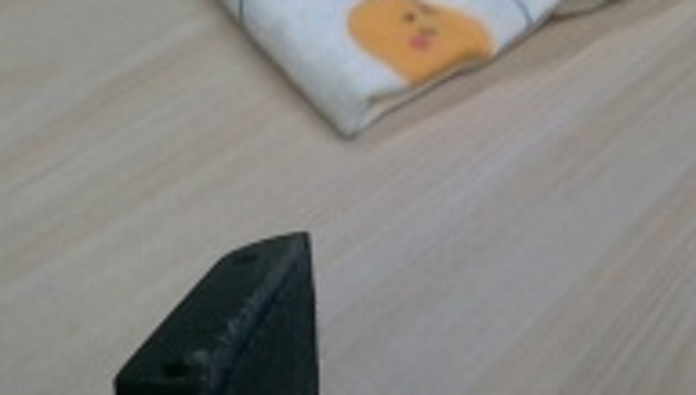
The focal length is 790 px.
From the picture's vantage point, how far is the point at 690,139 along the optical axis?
0.20 meters

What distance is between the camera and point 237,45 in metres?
0.22

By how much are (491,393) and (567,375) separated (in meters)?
0.02

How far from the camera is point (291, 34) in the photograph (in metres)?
0.20

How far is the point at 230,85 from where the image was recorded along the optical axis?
0.21m

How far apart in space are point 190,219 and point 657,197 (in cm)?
11.2

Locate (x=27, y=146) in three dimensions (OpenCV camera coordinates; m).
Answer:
(-0.071, -0.011, 0.193)

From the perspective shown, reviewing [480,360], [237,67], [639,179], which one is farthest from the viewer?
[237,67]

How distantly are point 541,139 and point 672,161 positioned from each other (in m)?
0.04

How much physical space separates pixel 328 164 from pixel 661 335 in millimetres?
87

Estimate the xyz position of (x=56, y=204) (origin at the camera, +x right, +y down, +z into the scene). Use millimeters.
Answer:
(-61, 2, 183)

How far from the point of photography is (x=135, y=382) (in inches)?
2.76

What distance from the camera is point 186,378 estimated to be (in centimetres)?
7.0

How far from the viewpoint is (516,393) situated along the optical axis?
0.508ft

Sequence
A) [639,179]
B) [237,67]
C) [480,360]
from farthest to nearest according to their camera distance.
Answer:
[237,67] > [639,179] > [480,360]

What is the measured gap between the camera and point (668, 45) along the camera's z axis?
226 mm

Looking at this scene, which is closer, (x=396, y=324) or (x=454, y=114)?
(x=396, y=324)

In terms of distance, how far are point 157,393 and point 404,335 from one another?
0.10 m

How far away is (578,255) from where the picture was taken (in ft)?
0.58

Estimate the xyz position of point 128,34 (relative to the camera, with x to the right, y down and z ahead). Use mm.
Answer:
(-55, -42, 218)

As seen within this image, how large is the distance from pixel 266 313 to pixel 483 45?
139mm

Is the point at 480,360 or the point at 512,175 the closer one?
the point at 480,360

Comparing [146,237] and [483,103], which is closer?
[146,237]
